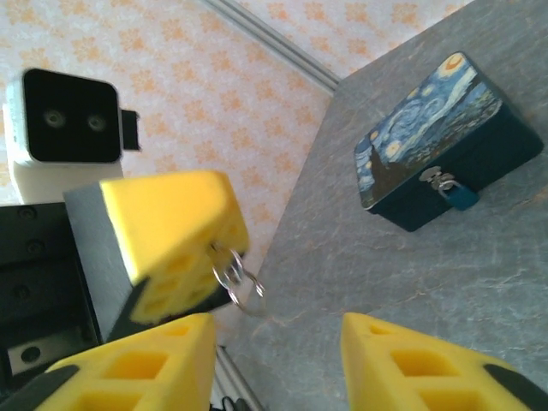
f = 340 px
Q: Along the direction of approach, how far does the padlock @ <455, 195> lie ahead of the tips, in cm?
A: 25.1
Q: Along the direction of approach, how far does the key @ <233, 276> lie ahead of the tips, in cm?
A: 4.6
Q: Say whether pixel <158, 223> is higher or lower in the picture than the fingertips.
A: higher
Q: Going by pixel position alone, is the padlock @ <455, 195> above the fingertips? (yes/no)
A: yes
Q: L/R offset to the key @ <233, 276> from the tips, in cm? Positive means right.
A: -1.9
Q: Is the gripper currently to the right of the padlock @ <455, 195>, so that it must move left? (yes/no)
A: no
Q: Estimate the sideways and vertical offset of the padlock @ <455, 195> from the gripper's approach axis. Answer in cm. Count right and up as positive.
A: 18.8, -7.5
